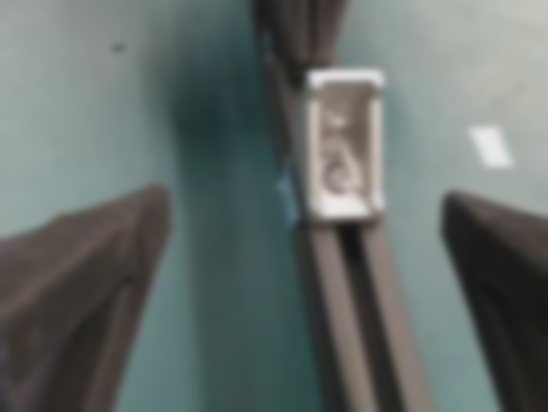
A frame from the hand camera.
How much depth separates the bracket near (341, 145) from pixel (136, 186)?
Approximately 4.0 cm
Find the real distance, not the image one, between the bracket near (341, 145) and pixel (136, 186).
Approximately 7.3 cm
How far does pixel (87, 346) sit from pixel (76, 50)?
Approximately 17.7 cm
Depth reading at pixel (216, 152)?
Approximately 26.0 cm
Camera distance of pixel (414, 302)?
Approximately 23.6 cm
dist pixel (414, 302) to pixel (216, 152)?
Approximately 7.8 cm
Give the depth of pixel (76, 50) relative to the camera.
Approximately 28.0 cm
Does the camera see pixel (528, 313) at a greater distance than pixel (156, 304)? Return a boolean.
False
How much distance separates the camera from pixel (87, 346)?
Approximately 12.6 cm
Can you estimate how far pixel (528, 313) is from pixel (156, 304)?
Approximately 12.9 cm
